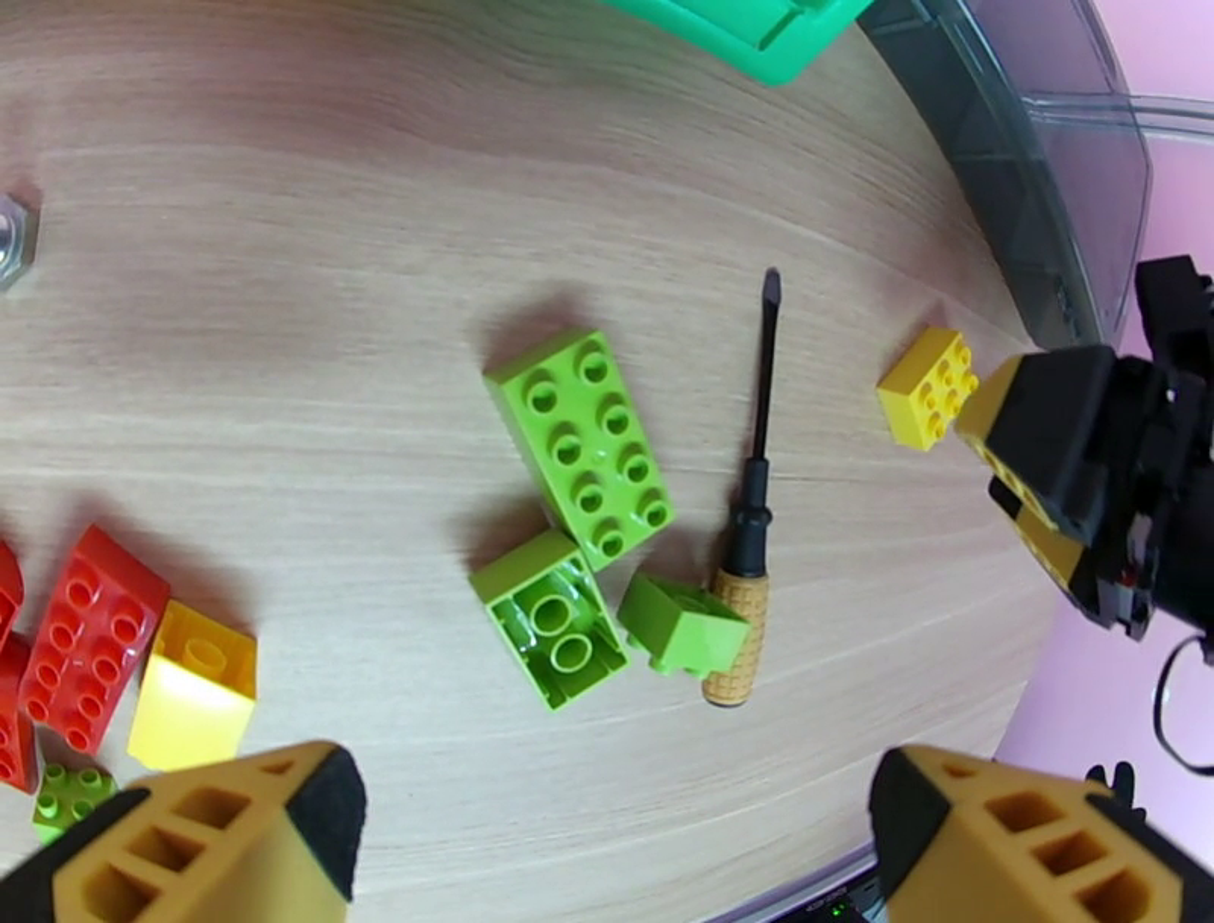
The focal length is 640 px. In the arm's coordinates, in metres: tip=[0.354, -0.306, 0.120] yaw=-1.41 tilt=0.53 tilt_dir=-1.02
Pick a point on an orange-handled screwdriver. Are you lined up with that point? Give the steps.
Orange-handled screwdriver: pixel (744, 560)
Going straight down, the gripper lands at: (439, 544)
Gap right in the picture: about 0.103 m
Gap up in the picture: about -0.020 m
Picture right, in the arm's axes = (cos(yaw), sin(yaw)) = (cos(-1.41), sin(-1.41)) = (0.160, -0.987)
Picture up, in the arm's axes = (-sin(yaw), cos(yaw)) = (0.987, 0.160)
Move = gap right * picture right + gap up * picture up = 0.103 * (0.160, -0.987) + (-0.020) * (0.987, 0.160) = (-0.003, -0.105) m
New position = tip + move = (0.354, -0.306) + (-0.003, -0.105) = (0.351, -0.411) m
Length of the move = sqrt((-0.003)^2 + (-0.105)^2) = 0.105 m
Lined up (within 0.02 m)? 0.105 >= 0.02, so no
